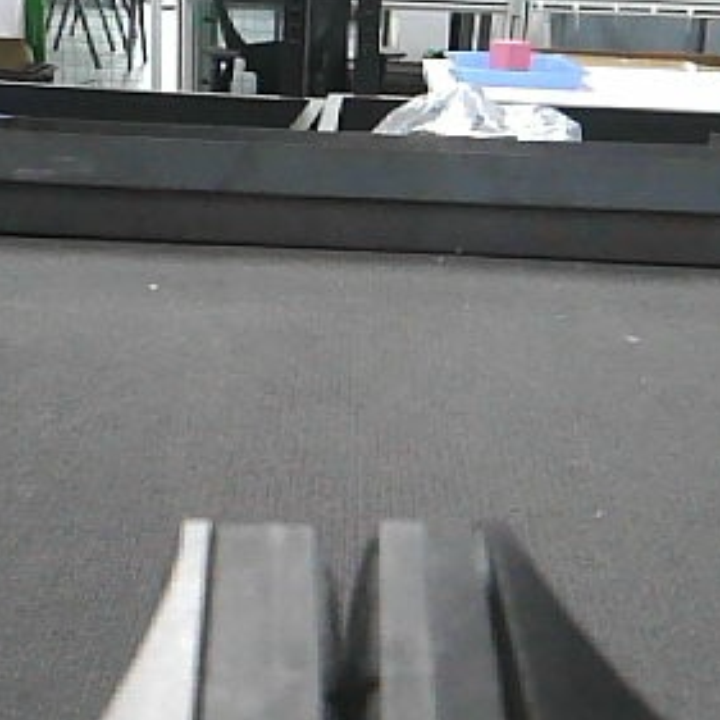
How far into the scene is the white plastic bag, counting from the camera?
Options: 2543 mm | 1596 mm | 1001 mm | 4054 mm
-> 1596 mm
